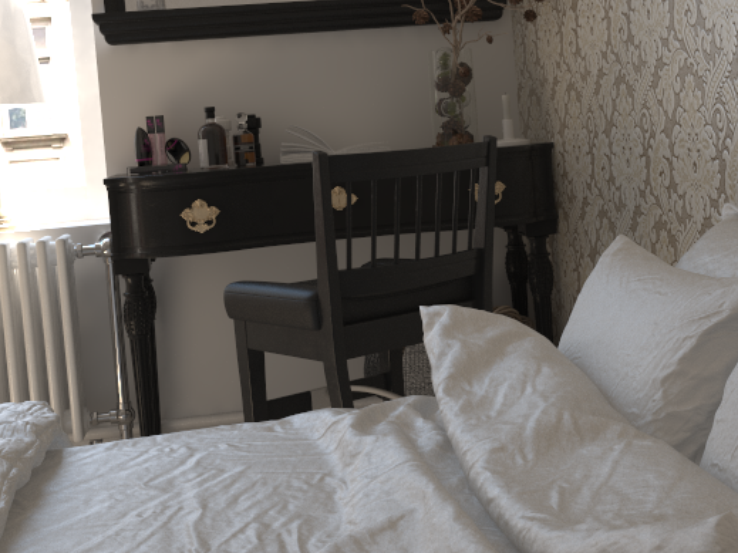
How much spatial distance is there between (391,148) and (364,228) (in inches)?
17.1

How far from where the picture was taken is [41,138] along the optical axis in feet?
11.7

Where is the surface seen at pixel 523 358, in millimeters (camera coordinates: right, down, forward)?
(201, 106, 1631)

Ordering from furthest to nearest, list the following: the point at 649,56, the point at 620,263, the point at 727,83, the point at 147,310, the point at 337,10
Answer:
the point at 337,10 > the point at 147,310 > the point at 649,56 > the point at 727,83 > the point at 620,263

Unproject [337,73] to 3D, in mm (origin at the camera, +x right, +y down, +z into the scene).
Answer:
(-85, -552, 3384)

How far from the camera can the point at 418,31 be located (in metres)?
3.40

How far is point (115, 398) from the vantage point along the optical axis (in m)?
3.41

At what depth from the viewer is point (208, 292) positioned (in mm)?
3411

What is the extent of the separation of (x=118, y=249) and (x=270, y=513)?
171 cm

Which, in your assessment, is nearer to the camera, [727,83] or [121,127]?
[727,83]

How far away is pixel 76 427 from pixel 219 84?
958 mm

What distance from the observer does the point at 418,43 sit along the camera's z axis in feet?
11.2

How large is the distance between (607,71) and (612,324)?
1.11 m

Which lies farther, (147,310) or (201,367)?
(201,367)

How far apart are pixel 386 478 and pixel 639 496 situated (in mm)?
339

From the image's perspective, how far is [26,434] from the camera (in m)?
1.65

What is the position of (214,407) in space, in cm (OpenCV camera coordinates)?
(-42, 35, 345)

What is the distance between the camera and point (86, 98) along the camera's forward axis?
355 centimetres

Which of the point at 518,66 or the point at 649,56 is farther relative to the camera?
the point at 518,66

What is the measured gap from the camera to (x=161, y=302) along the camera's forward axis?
3.40m

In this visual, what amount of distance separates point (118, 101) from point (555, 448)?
2.26 metres

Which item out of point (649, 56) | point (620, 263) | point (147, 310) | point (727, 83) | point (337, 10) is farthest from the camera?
point (337, 10)

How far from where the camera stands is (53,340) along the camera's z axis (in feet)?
10.6
